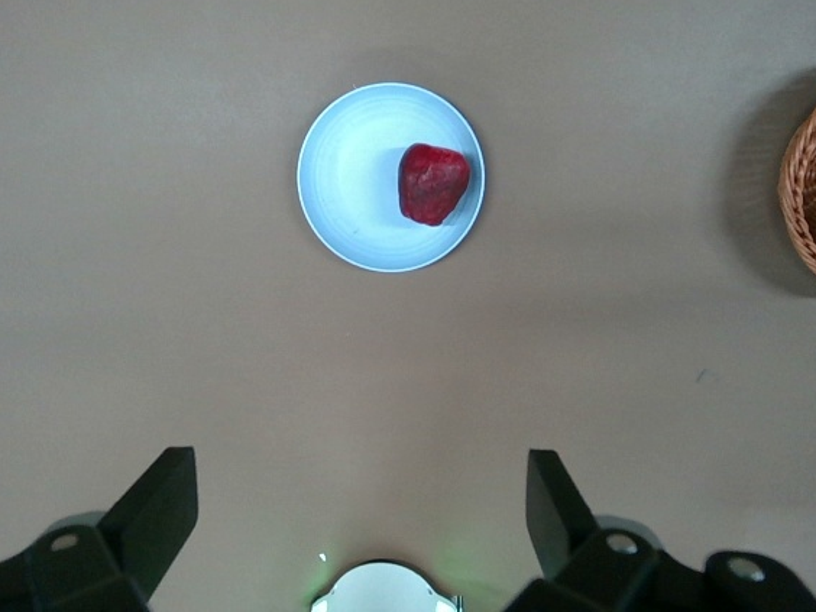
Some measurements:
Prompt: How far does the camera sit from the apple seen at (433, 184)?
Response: Approximately 56.8 cm.

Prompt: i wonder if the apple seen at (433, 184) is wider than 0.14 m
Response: No.

